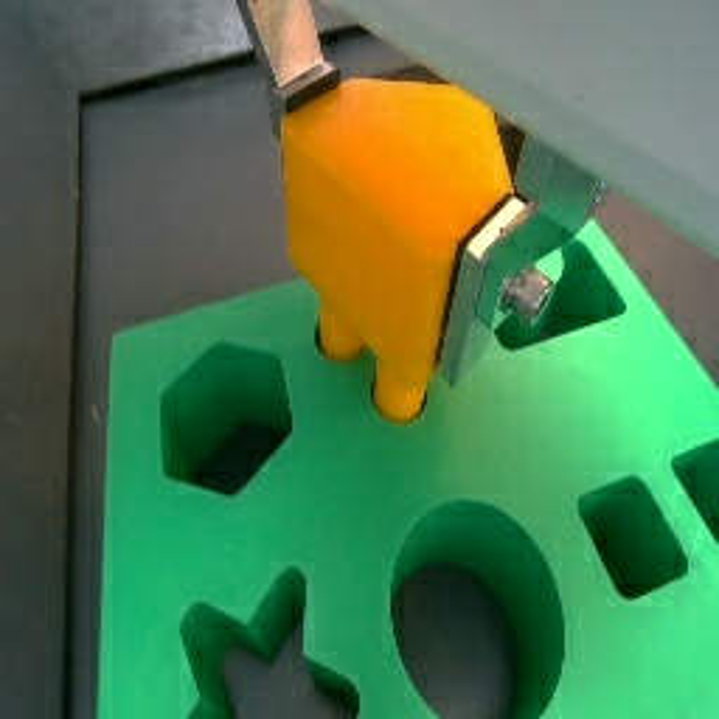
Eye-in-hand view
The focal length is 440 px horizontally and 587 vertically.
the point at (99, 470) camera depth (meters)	0.21
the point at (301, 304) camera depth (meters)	0.19
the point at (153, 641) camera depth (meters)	0.13
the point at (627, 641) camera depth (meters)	0.13
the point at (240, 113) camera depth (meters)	0.36
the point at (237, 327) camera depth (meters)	0.19
